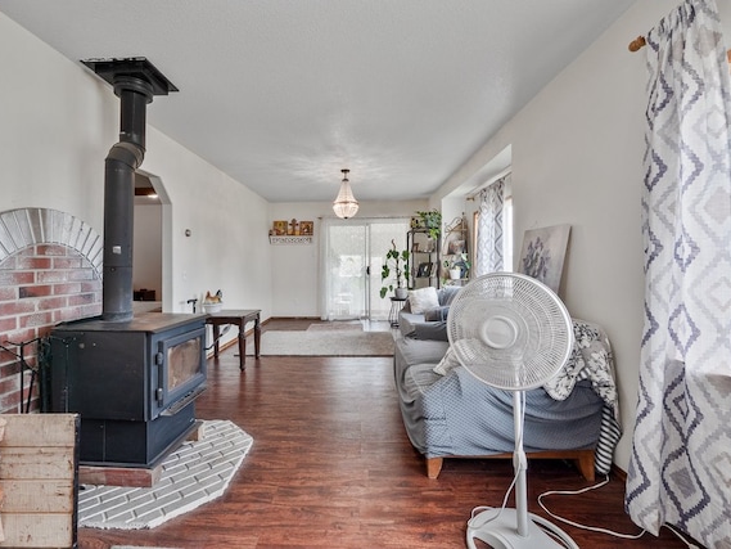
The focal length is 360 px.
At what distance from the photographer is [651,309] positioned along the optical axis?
1523 mm

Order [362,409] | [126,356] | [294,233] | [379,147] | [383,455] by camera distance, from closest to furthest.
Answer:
[126,356], [383,455], [362,409], [379,147], [294,233]

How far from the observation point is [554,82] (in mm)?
2505

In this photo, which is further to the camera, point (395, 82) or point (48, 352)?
point (395, 82)

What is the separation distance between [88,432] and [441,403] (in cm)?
185

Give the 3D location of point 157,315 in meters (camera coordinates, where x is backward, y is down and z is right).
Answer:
(-2.19, 0.26, -1.31)

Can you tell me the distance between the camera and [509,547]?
4.66ft

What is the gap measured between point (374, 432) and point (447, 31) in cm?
245

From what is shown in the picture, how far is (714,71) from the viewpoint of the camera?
1370mm

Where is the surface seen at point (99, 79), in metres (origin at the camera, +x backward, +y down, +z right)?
(-2.29, -1.29, -1.76)

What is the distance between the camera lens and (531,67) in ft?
7.69

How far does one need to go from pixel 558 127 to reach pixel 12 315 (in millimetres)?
3386

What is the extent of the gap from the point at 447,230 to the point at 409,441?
4011mm

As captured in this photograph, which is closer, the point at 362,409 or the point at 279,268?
the point at 362,409

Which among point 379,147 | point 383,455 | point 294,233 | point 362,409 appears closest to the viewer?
point 383,455

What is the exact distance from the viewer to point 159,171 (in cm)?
320

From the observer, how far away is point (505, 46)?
2091 mm

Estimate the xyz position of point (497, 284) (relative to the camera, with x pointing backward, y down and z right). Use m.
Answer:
(-1.46, 0.04, 0.53)

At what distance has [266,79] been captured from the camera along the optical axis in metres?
2.35

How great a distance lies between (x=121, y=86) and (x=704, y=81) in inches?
114

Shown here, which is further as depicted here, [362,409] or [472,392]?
[362,409]

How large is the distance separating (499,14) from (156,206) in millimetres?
5251

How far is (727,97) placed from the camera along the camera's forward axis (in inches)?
53.2
